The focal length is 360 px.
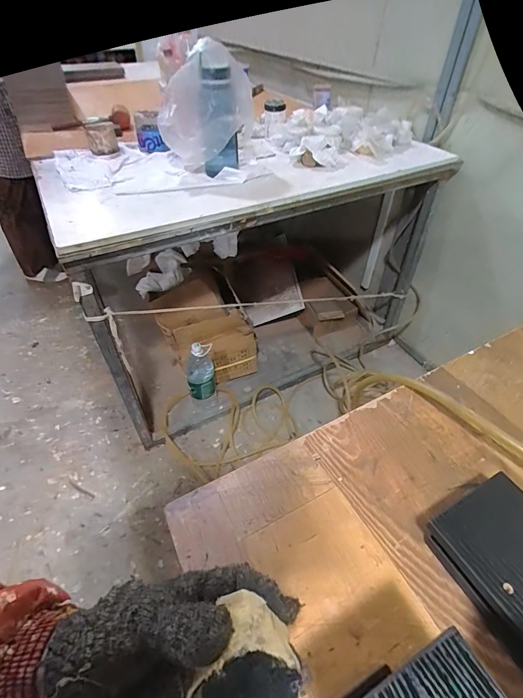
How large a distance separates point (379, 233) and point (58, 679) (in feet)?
5.91

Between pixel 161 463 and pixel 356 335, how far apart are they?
44.40 inches

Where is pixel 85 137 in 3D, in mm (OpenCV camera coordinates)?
(-573, -690, 1172)

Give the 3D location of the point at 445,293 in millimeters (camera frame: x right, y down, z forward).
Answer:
(785, -237, 1535)

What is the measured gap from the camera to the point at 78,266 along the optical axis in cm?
77.7

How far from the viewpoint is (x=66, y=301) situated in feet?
6.21

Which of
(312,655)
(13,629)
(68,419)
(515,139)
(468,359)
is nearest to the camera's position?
(13,629)

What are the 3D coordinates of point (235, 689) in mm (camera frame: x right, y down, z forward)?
(-12, 160, 169)

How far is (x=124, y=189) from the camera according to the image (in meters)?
0.93

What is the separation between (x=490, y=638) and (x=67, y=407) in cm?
148.6

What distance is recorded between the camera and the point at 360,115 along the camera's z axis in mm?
1384

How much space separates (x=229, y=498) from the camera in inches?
15.33

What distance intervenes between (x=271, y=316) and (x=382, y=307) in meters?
0.55

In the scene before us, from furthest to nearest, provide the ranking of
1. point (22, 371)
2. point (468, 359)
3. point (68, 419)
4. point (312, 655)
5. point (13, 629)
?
1. point (22, 371)
2. point (68, 419)
3. point (468, 359)
4. point (312, 655)
5. point (13, 629)

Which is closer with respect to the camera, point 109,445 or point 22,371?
point 109,445

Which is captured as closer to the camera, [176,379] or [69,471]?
[69,471]

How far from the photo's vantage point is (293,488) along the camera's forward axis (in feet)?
1.28

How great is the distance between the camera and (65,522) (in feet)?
3.81

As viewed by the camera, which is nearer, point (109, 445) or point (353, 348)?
point (109, 445)

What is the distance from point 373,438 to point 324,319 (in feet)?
4.31

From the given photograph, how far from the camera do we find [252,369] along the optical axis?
61.31 inches

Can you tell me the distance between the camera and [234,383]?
60.20 inches

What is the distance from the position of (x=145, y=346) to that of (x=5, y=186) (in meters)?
1.08
